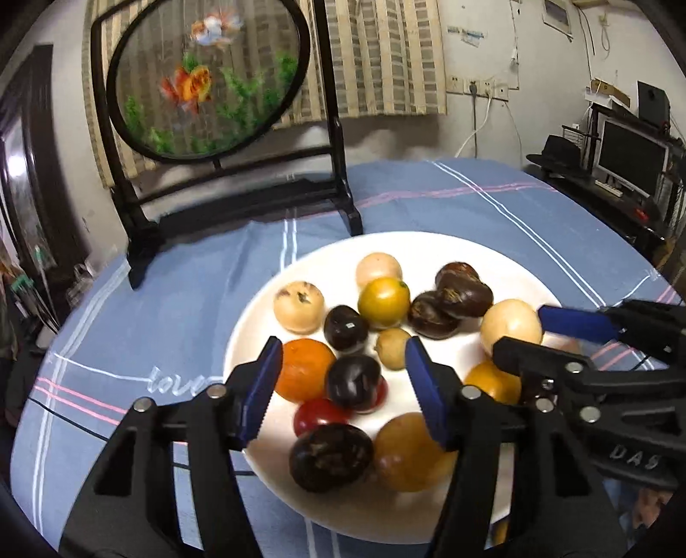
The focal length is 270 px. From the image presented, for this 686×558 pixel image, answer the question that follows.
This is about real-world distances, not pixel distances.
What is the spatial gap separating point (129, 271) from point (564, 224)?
0.651m

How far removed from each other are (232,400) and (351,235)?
0.289 metres

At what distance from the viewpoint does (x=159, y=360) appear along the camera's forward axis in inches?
7.78

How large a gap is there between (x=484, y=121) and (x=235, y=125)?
107.4cm

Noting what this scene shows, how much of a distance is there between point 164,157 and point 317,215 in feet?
0.821

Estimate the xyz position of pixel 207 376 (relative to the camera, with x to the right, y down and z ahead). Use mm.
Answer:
(-106, 78, 179)

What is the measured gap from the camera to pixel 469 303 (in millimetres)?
163

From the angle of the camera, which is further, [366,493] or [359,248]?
[359,248]

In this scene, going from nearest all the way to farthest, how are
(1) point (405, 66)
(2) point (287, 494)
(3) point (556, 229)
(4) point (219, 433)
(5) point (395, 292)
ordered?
1. (4) point (219, 433)
2. (2) point (287, 494)
3. (5) point (395, 292)
4. (3) point (556, 229)
5. (1) point (405, 66)

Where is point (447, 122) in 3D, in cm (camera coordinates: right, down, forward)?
(42.8, -63.9, 88.4)

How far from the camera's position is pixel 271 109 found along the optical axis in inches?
11.37

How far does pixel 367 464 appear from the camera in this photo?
0.340 ft

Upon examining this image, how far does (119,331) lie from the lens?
22.7 cm

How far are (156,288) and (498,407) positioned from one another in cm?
37.5

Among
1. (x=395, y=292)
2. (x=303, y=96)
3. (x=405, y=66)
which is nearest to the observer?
(x=395, y=292)

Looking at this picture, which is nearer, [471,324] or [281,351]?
[281,351]

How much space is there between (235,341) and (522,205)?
0.422 meters

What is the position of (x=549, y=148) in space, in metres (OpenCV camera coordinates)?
(0.905, -0.562, 0.782)

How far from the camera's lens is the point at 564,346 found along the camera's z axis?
0.449 ft

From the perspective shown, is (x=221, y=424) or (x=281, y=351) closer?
(x=221, y=424)

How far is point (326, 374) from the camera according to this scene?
0.452 ft

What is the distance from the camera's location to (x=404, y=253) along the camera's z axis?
0.254 metres

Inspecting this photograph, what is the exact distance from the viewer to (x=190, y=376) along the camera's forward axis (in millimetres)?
184
